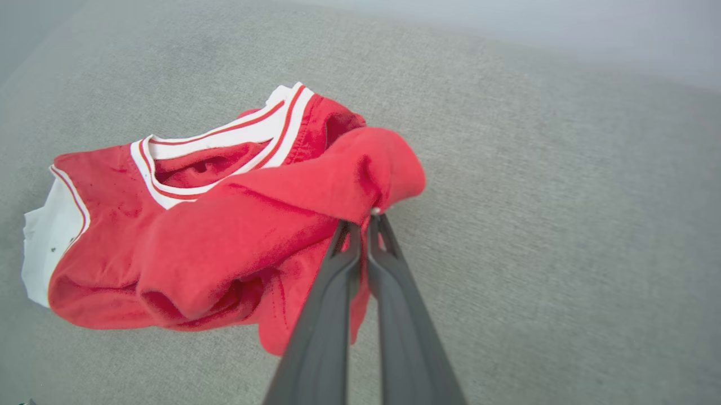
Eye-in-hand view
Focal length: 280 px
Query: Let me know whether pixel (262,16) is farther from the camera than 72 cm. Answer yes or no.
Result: No.
